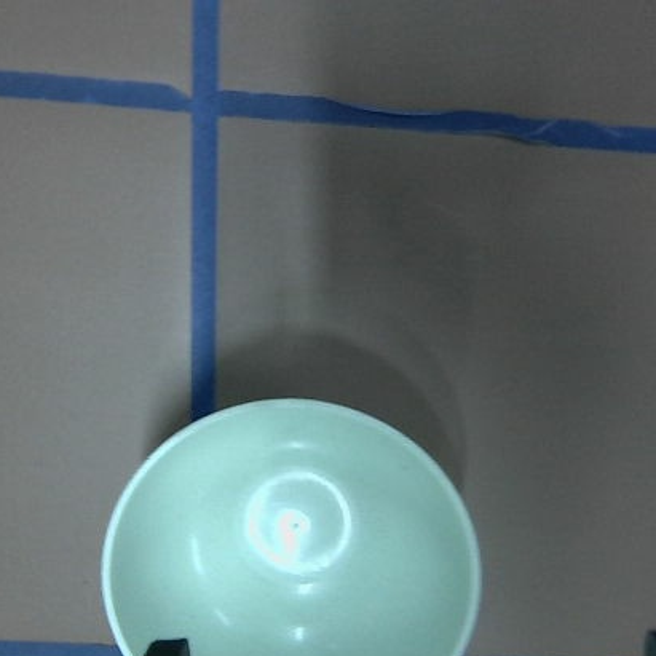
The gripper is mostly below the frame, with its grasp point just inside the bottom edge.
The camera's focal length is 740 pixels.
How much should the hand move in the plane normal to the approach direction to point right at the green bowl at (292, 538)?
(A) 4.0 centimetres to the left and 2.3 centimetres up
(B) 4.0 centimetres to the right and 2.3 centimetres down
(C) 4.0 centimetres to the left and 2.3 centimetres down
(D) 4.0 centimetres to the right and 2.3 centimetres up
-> C
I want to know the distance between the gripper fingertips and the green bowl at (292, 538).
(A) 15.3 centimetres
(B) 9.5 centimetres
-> A
